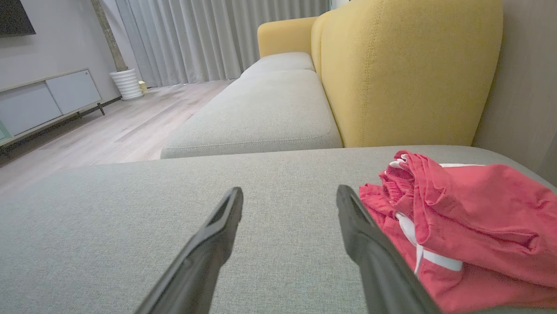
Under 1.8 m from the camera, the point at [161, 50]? no
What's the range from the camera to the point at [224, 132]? Close to 0.71 m.
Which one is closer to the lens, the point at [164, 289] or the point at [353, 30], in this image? The point at [164, 289], I think.
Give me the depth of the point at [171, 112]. It's about 2.41 m away.
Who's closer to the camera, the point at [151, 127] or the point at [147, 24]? The point at [151, 127] is nearer.
